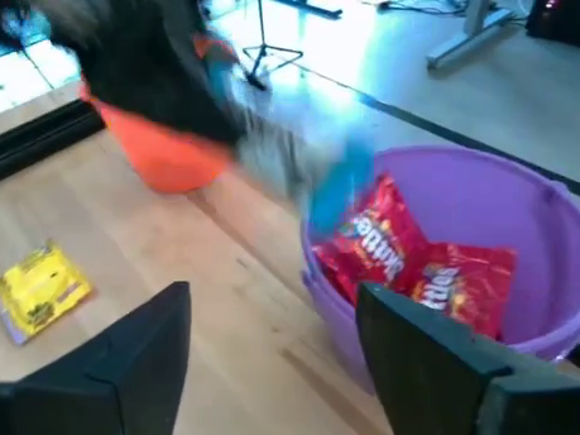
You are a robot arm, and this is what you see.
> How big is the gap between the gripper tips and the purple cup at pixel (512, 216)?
approximately 212 millimetres
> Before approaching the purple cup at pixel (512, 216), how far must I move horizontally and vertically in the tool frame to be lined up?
right: 156 millimetres / down: 26 millimetres
